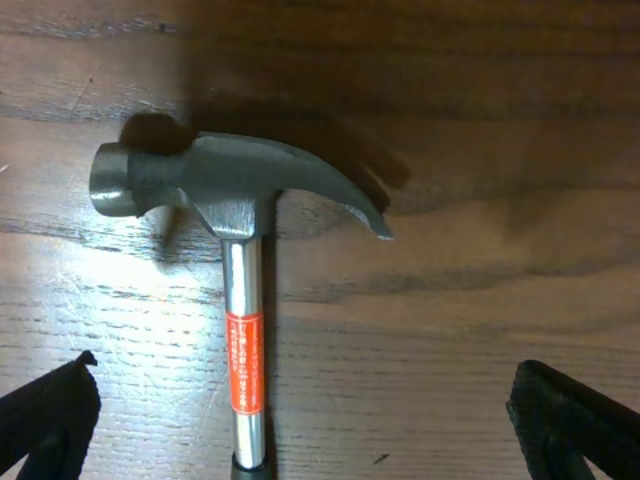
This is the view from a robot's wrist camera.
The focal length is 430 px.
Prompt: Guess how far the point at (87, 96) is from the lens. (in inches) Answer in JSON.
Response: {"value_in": 3.8}

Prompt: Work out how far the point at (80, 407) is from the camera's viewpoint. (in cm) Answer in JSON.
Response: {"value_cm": 8.9}

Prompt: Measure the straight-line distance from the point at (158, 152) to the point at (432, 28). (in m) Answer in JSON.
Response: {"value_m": 0.068}

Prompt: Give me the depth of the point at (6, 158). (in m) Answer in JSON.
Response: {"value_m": 0.100}

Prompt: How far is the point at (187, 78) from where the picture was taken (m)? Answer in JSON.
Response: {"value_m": 0.095}

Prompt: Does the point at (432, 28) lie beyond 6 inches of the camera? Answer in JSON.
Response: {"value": false}

